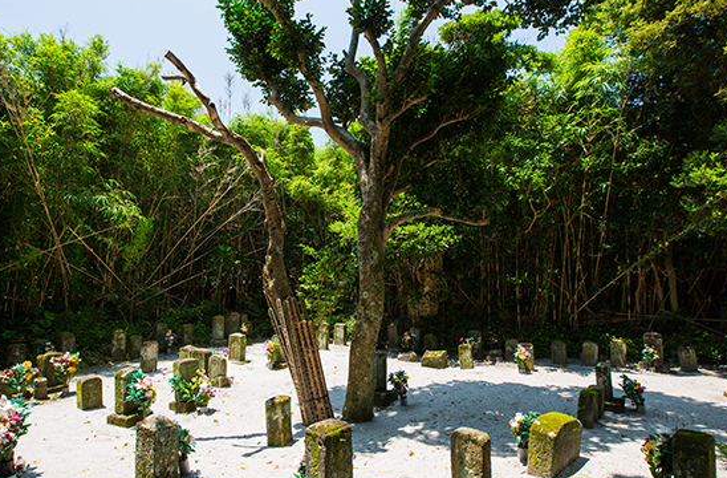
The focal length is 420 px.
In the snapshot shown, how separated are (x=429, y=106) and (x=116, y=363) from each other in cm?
800

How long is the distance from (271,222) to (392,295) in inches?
287

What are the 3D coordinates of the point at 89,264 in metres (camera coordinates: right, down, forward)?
(-6.53, 0.62, 9.48)

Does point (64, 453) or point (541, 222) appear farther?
point (541, 222)

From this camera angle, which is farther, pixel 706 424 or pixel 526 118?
pixel 526 118

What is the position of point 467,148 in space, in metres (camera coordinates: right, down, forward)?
(1.57, -1.39, 6.66)

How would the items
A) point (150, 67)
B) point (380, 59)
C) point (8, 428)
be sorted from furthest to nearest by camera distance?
point (150, 67)
point (380, 59)
point (8, 428)

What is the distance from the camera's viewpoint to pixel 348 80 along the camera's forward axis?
639 cm

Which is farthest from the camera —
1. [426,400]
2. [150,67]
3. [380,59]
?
[150,67]

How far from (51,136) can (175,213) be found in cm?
407

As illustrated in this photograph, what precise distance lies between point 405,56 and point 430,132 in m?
1.05

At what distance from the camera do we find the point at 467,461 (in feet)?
12.0

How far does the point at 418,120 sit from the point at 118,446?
559 centimetres

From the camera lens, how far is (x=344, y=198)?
11.3 meters

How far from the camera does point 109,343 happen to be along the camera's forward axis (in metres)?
8.85

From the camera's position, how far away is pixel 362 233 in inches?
222

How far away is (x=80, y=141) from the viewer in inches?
303

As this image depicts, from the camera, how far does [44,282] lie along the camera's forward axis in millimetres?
8449

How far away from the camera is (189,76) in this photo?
464 cm

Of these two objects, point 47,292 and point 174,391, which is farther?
point 47,292

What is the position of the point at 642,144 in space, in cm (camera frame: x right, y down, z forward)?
(536, -183, 871)

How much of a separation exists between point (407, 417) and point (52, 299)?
8.27 meters

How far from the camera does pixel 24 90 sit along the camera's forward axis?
22.7ft
